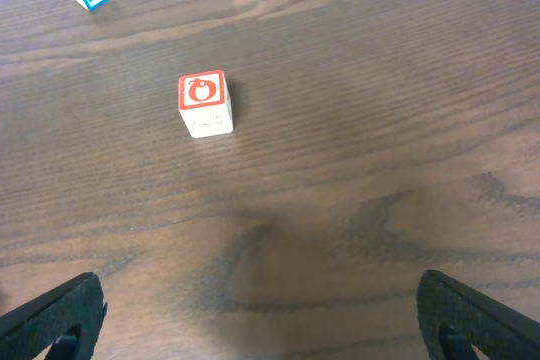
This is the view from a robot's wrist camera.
What width must the gripper clear to close on the block at [203, 91]? -> 32 mm
Tell me the distance from the viewpoint to the block at [203, 91]. -> 207 mm
